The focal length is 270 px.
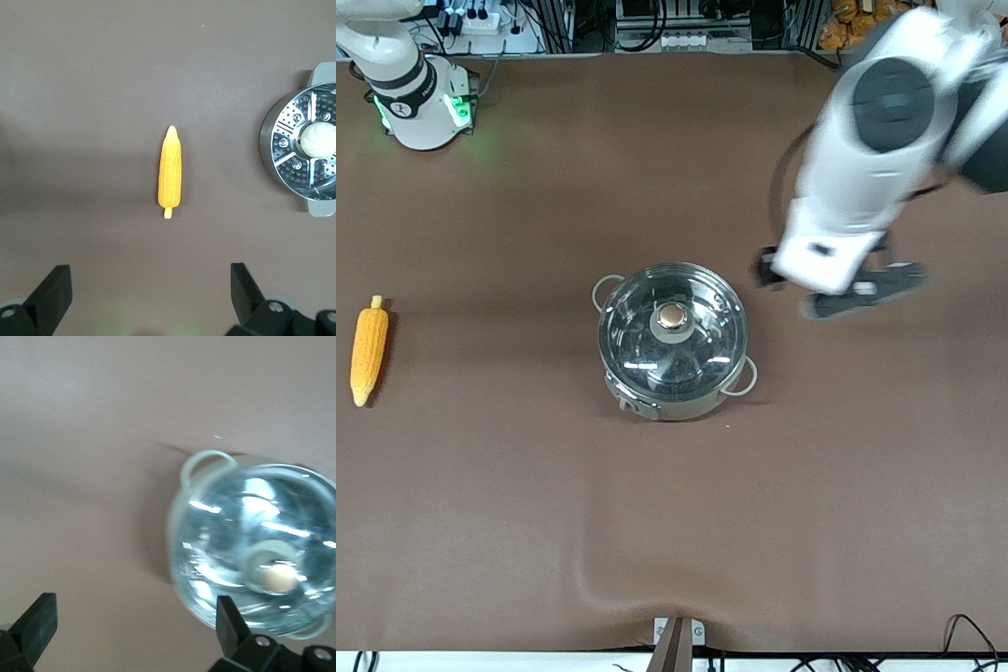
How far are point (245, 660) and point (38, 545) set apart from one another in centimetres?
48.5

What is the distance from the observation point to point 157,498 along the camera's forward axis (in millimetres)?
476

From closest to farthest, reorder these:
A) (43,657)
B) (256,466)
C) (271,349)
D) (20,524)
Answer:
(256,466) → (271,349) → (20,524) → (43,657)

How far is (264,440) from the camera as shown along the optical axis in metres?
0.46

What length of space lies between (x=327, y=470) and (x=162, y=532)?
29.7 centimetres

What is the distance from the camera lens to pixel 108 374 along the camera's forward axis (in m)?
0.43

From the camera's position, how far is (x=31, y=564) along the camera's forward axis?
502 millimetres

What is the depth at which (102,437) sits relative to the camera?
0.46 m

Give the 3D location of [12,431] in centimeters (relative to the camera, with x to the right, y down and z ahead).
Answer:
(-26.7, -12.5, 45.2)

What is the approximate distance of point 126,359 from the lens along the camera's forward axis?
1.413 ft

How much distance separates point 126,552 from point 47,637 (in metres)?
0.36

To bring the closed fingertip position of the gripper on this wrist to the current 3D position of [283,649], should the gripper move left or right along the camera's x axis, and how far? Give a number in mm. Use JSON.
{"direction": "right", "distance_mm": 64}

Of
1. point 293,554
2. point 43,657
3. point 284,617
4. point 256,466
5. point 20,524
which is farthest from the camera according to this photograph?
point 43,657

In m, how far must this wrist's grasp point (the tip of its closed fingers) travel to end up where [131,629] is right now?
0.41

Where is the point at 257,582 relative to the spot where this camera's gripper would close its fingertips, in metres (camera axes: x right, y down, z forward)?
(0.120, 0.025, 0.148)

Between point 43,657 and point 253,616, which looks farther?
point 43,657

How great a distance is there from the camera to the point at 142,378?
43.6cm

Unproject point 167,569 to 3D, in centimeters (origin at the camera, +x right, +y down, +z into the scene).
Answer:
(-0.1, 12.1, 50.3)

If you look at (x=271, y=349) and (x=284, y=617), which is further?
(x=271, y=349)

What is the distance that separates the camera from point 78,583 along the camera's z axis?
0.51 metres

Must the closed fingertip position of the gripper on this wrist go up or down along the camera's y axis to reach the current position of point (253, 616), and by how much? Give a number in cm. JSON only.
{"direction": "down", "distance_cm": 9.9}

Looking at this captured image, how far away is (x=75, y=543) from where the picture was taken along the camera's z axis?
0.49 m

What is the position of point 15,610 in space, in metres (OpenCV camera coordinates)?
(-0.305, 0.214, 0.522)

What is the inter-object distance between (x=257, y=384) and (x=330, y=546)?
0.27 meters

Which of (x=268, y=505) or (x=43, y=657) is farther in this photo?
(x=43, y=657)

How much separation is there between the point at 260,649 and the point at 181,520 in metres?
0.25

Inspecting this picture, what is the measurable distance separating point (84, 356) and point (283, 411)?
0.33 meters
